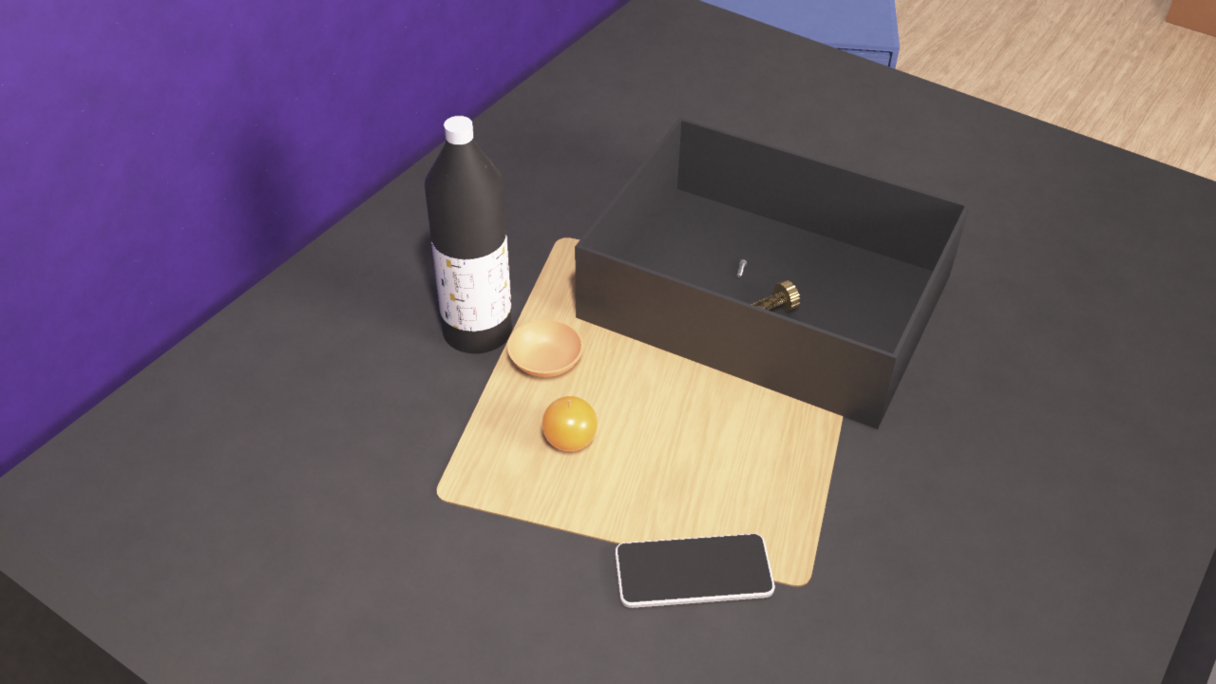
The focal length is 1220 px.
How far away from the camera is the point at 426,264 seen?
5.309 feet

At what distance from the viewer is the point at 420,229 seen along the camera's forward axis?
166.8cm

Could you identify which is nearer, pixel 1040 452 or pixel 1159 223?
pixel 1040 452

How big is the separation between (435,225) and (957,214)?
655 millimetres

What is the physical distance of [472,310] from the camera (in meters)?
1.450

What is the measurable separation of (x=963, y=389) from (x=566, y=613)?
566 millimetres

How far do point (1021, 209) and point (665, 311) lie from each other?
591 millimetres

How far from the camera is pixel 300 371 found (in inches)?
58.24

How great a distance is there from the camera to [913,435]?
1.418 m

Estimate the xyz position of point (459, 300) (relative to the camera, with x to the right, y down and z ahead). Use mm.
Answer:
(-176, -49, 1441)

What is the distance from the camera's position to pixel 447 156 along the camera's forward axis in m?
1.325

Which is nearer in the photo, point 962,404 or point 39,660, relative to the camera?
point 39,660

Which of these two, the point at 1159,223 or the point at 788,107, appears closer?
the point at 1159,223

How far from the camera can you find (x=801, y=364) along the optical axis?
1410mm

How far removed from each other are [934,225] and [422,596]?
2.614 ft

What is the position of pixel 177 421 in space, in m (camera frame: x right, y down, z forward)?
(-0.503, 0.093, 1.422)

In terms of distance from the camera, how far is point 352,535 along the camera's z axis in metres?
1.311

